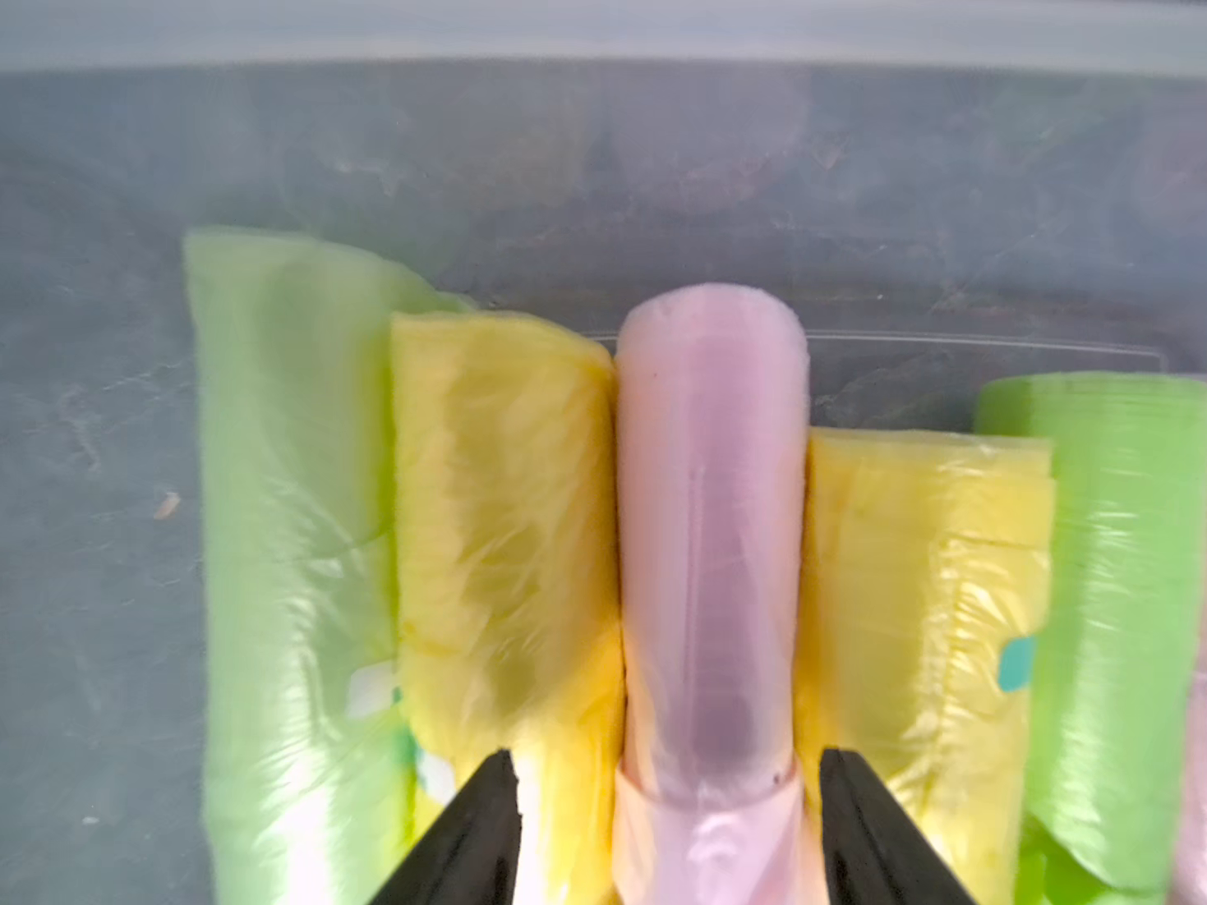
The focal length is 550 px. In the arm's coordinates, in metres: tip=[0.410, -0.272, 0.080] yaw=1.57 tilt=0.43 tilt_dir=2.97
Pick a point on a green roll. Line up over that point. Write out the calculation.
Green roll: at (1132, 425)
Where the gripper would land: (655, 738)
Offset right in the image ≈ 0.101 m
Offset up in the image ≈ 0.059 m
Image right, in the arm's axes = (cos(yaw), sin(yaw)) = (cos(1.57), sin(1.57)) = (0.001, 1.000)
Image up, in the arm's axes = (-sin(yaw), cos(yaw)) = (-1.000, 0.001)
Move = offset right × image right + offset up × image up = 0.101 × (0.001, 1.000) + 0.059 × (-1.000, 0.001) = (-0.059, 0.101) m
New position = tip + move = (0.410, -0.272) + (-0.059, 0.101) = (0.351, -0.171) m
Distance to move = √((-0.059)² + 0.101²) = 0.117 m
Lined up to begin with (within 0.02 m)? 0.117 ≥ 0.02, so no
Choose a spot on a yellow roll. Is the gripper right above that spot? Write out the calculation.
Yellow roll: at (513, 672)
Where the gripper would land: (655, 738)
Offset right in the image ≈ -0.028 m
Offset up in the image ≈ 0.014 m
Image right, in the arm's axes = (cos(yaw), sin(yaw)) = (cos(1.57), sin(1.57)) = (0.001, 1.000)
Image up, in the arm's axes = (-sin(yaw), cos(yaw)) = (-1.000, 0.001)
Move = offset right × image right + offset up × image up = -0.028 × (0.001, 1.000) + 0.014 × (-1.000, 0.001) = (-0.014, -0.028) m
New position = tip + move = (0.410, -0.272) + (-0.014, -0.028) = (0.396, -0.300) m
Distance to move = √((-0.014)² + (-0.028)²) = 0.031 m
Lined up (within 0.02 m)? 0.031 ≥ 0.02, so no
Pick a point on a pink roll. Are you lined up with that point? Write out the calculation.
Pink roll: at (711, 843)
Where the gripper would land: (655, 738)
Offset right in the image ≈ 0.011 m
Offset up in the image ≈ -0.018 m
Image right, in the arm's axes = (cos(yaw), sin(yaw)) = (cos(1.57), sin(1.57)) = (0.001, 1.000)
Image up, in the arm's axes = (-sin(yaw), cos(yaw)) = (-1.000, 0.001)
Move = offset right × image right + offset up × image up = 0.011 × (0.001, 1.000) + (-0.018) × (-1.000, 0.001) = (0.018, 0.011) m
New position = tip + move = (0.410, -0.272) + (0.018, 0.011) = (0.428, -0.261) m
Distance to move = √(0.018² + 0.011²) = 0.021 m
Lined up (within 0.02 m)? 0.021 ≥ 0.02, so no
